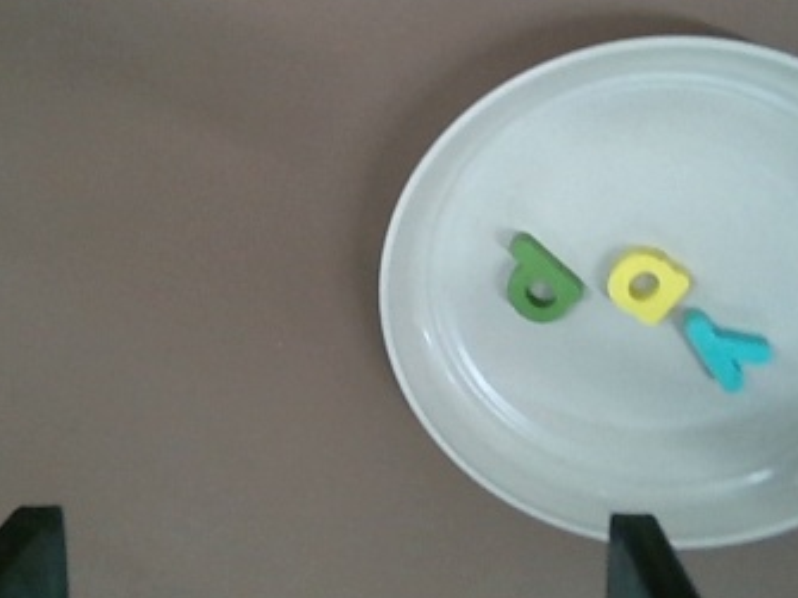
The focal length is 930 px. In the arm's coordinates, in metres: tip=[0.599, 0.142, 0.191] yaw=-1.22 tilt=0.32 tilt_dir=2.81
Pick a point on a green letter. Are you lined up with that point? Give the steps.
Green letter: at (541, 277)
Where the gripper would land: (472, 187)
Gap right in the image: about 0.026 m
Gap up in the image: about -0.034 m
Image right, in the arm's axes = (cos(yaw), sin(yaw)) = (cos(-1.22), sin(-1.22)) = (0.344, -0.939)
Image up, in the arm's axes = (-sin(yaw), cos(yaw)) = (0.939, 0.344)
Move = gap right * image right + gap up * image up = 0.026 * (0.344, -0.939) + (-0.034) * (0.939, 0.344) = (-0.023, -0.036) m
Target = tip + move = (0.599, 0.142) + (-0.023, -0.036) = (0.576, 0.106) m
Length of the move = sqrt((-0.023)^2 + (-0.036)^2) = 0.043 m
Lined up (within 0.02 m)? 0.043 >= 0.02, so no
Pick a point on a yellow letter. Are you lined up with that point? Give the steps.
Yellow letter: at (644, 282)
Where the gripper would land: (472, 187)
Gap right in the image: about 0.063 m
Gap up in the image: about -0.035 m
Image right, in the arm's axes = (cos(yaw), sin(yaw)) = (cos(-1.22), sin(-1.22)) = (0.344, -0.939)
Image up, in the arm's axes = (-sin(yaw), cos(yaw)) = (0.939, 0.344)
Move = gap right * image right + gap up * image up = 0.063 * (0.344, -0.939) + (-0.035) * (0.939, 0.344) = (-0.011, -0.071) m
Target = tip + move = (0.599, 0.142) + (-0.011, -0.071) = (0.588, 0.071) m
Length of the move = sqrt((-0.011)^2 + (-0.071)^2) = 0.072 m
Lined up (within 0.02 m)? 0.072 >= 0.02, so no
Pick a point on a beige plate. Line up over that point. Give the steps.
Beige plate: at (794, 170)
Where the gripper would land: (472, 187)
Gap right in the image: about 0.109 m
Gap up in the image: about 0.011 m
Image right, in the arm's axes = (cos(yaw), sin(yaw)) = (cos(-1.22), sin(-1.22)) = (0.344, -0.939)
Image up, in the arm's axes = (-sin(yaw), cos(yaw)) = (0.939, 0.344)
Move = gap right * image right + gap up * image up = 0.109 * (0.344, -0.939) + 0.011 * (0.939, 0.344) = (0.048, -0.099) m
Target = tip + move = (0.599, 0.142) + (0.048, -0.099) = (0.647, 0.043) m
Length of the move = sqrt(0.048^2 + (-0.099)^2) = 0.110 m
Lined up before the move (within 0.02 m)? 0.110 >= 0.02, so no
